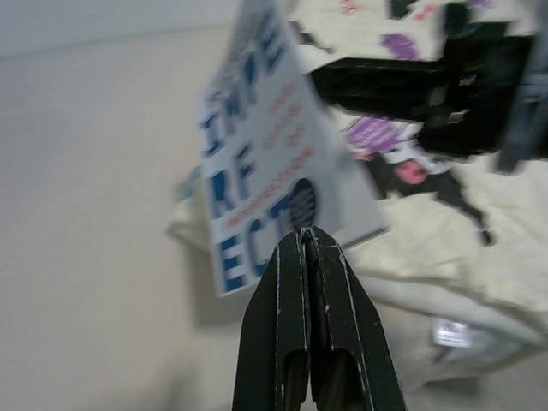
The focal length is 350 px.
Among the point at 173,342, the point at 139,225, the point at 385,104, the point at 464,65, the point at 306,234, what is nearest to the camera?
the point at 306,234

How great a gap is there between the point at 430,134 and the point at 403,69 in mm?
37

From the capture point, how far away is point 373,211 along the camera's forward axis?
0.620 ft

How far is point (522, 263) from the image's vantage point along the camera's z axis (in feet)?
1.322

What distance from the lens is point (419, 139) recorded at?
7.38 inches

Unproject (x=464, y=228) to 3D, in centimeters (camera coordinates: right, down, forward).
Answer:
(21.5, 2.2, 41.3)

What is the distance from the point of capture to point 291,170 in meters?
0.221

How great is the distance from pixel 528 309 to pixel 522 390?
0.614 m

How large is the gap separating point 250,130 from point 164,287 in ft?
0.790

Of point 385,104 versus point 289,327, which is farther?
point 385,104

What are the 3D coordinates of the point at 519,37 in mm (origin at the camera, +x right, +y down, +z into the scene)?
(102, -74, 151)

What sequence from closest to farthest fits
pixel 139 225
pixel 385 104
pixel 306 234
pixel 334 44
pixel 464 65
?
pixel 306 234, pixel 464 65, pixel 385 104, pixel 139 225, pixel 334 44

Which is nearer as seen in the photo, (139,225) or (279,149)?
(279,149)

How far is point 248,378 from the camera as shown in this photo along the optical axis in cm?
6.3

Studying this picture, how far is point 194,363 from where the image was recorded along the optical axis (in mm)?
370

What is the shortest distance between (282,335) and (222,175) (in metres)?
0.249

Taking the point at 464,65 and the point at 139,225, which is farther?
the point at 139,225

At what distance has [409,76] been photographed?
18.3 cm

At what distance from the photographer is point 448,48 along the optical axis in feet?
0.541

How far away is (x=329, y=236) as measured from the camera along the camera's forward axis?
0.097 metres

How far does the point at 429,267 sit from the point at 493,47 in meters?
0.274

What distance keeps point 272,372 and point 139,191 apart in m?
0.492

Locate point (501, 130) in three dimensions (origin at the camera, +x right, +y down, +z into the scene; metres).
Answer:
(0.100, -0.036, 0.160)
